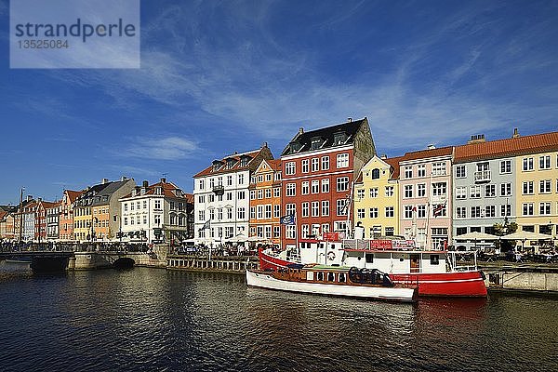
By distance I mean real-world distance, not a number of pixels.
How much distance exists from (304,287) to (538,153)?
30444mm

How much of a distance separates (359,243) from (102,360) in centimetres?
2738

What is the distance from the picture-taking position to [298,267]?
46.6 meters

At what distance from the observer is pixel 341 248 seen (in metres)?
46.5

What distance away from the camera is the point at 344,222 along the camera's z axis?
6347 cm

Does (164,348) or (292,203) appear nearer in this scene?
(164,348)

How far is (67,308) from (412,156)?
44084 millimetres

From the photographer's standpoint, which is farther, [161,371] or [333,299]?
[333,299]

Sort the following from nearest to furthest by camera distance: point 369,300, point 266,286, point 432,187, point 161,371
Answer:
point 161,371
point 369,300
point 266,286
point 432,187

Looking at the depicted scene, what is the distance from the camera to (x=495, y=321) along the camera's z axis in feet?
103

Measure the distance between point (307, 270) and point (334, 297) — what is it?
3.96m

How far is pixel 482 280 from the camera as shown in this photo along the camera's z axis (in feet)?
129

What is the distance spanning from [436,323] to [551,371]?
975 centimetres

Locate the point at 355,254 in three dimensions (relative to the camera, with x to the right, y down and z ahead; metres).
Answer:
(7.83, 6.97, 45.75)

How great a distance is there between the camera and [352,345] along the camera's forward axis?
26391 mm

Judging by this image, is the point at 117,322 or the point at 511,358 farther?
the point at 117,322

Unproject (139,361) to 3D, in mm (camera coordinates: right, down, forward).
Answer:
(-7585, 9500, 24297)

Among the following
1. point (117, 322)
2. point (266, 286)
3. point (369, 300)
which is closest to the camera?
point (117, 322)

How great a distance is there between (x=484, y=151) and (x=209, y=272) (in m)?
41.4

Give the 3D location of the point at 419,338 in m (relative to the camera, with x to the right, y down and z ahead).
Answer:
(8.74, 9.43, 27.81)

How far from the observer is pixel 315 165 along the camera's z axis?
68.2 meters

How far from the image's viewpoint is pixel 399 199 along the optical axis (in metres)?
59.8

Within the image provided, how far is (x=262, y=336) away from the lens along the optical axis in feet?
94.4
